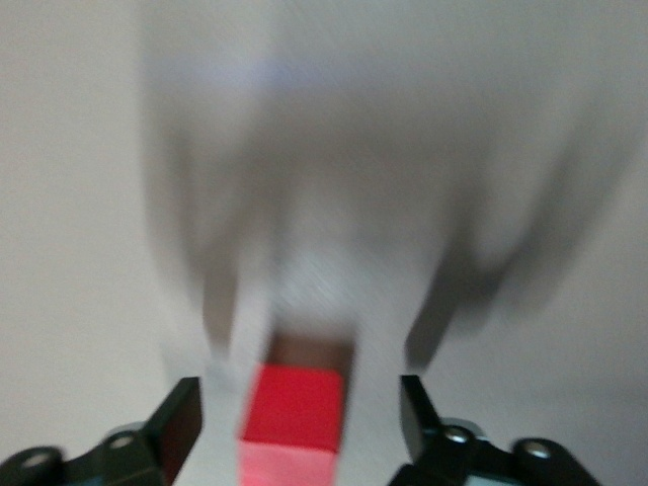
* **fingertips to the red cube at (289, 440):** 3.4 centimetres
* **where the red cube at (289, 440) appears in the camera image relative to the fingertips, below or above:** below
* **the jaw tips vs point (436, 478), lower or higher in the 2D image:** higher
